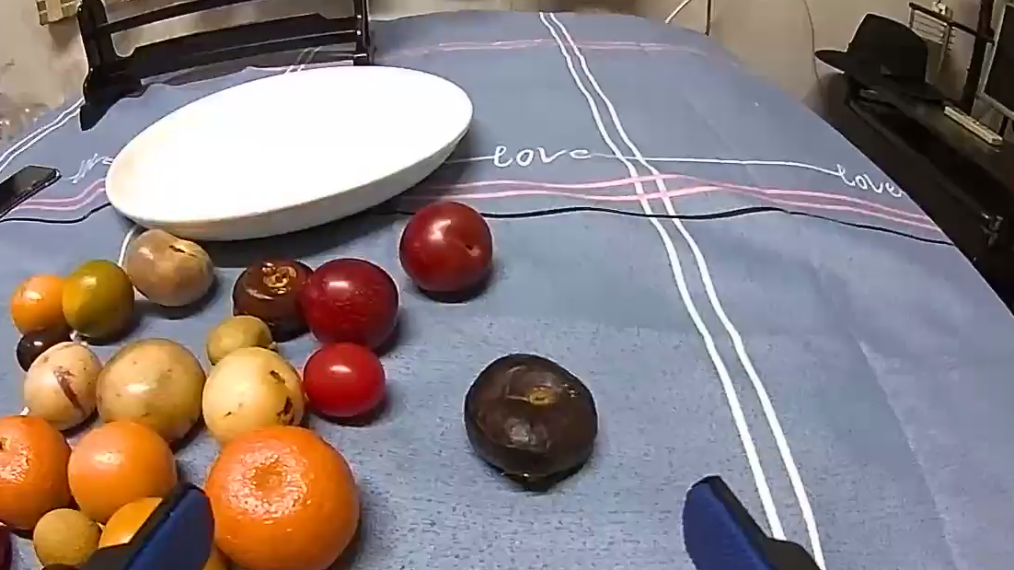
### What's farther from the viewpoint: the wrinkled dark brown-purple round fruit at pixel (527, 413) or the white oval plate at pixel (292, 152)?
The white oval plate

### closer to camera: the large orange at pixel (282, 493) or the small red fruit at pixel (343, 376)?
The large orange

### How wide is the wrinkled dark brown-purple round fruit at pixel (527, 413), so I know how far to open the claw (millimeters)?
45 mm

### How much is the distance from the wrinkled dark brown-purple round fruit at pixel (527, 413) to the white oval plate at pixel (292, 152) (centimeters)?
29.1 cm

